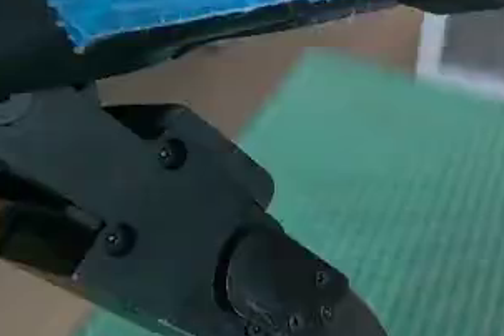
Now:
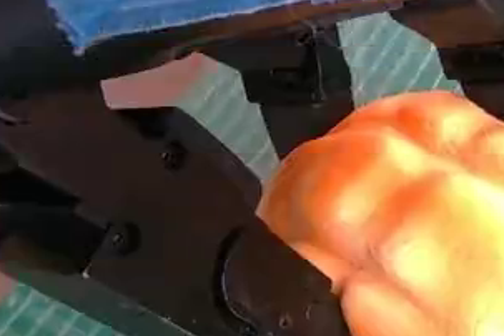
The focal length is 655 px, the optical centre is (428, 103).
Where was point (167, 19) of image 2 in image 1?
on the gripper
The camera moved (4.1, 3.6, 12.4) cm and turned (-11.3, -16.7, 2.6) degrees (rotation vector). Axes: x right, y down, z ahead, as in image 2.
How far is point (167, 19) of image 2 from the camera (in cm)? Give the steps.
Same point in image 1: it moves with the camera, so can't triangulate
Depth ≈ 6.2 cm
